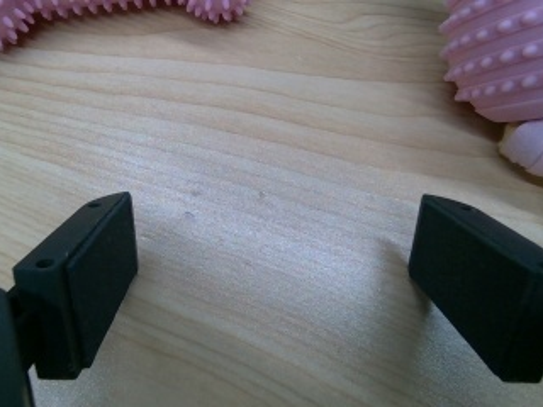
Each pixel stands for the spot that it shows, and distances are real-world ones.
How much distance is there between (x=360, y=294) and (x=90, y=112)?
0.347 feet

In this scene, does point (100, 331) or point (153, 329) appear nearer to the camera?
point (100, 331)

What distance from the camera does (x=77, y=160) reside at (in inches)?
4.52

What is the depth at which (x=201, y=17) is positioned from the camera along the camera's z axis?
0.490 ft

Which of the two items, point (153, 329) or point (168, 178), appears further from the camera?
point (168, 178)

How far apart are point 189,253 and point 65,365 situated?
0.05 m

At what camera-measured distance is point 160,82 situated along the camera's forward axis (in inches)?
5.20

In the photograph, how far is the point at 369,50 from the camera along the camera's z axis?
0.15 meters

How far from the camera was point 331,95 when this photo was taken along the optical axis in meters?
0.13

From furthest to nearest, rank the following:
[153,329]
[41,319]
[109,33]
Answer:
1. [109,33]
2. [153,329]
3. [41,319]

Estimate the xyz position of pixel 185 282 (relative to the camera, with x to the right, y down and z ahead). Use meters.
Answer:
(-0.024, 0.022, 0.099)

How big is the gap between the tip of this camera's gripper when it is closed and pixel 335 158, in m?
0.03

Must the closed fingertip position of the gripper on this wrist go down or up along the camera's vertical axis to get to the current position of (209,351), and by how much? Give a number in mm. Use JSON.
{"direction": "down", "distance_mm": 31}

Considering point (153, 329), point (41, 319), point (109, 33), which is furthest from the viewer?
point (109, 33)

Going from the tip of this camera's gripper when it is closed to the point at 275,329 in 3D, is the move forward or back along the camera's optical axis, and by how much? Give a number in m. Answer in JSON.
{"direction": "back", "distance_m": 0.017}

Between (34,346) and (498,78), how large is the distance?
0.13 m

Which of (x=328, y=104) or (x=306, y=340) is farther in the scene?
(x=328, y=104)

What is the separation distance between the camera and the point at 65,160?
114mm

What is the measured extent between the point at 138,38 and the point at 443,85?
0.12m

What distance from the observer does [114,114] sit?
12.4 cm

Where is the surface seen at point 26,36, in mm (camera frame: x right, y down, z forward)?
(-98, -67, 139)

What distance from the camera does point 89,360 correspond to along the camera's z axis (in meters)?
0.06

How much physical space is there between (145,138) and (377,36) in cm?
10.0

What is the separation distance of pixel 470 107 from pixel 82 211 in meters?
0.13

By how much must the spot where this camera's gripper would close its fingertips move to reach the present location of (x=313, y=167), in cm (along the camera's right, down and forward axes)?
(1.3, -1.8, 0.7)

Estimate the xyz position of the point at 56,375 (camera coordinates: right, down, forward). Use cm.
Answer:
(-3.8, 3.0, 6.2)

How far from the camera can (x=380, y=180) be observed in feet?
0.39
